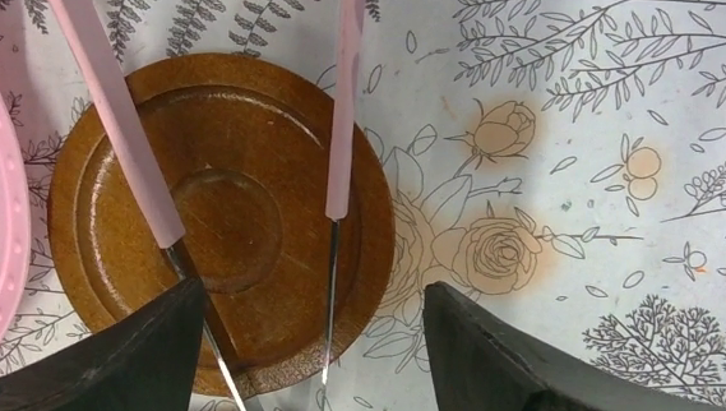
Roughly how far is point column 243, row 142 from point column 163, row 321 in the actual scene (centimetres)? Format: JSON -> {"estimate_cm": 7.0}
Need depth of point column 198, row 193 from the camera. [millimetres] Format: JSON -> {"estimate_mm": 169}
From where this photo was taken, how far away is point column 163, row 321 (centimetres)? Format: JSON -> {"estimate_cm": 11.0}
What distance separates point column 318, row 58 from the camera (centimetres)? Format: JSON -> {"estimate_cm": 17.0}
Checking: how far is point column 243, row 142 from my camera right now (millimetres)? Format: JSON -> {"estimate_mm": 166}
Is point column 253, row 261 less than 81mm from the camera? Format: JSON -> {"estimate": false}
